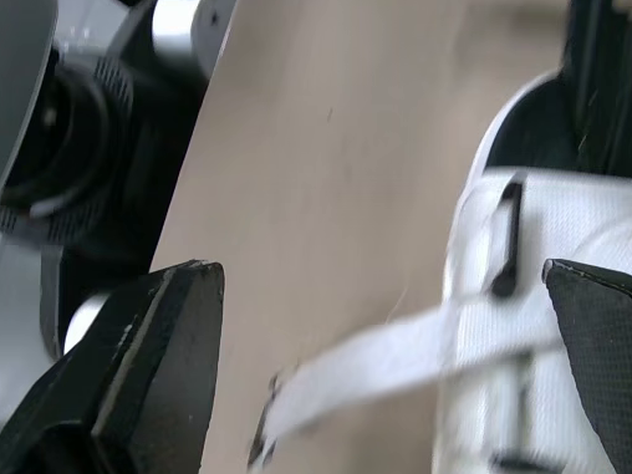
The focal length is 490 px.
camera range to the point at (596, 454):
3.7 in
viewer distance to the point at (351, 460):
5.9 in
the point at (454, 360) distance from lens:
4.8 in
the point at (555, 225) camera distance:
4.7 in
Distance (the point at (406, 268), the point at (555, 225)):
2.0 in
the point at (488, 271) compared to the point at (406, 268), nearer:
the point at (488, 271)
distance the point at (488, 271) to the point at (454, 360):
0.9 in
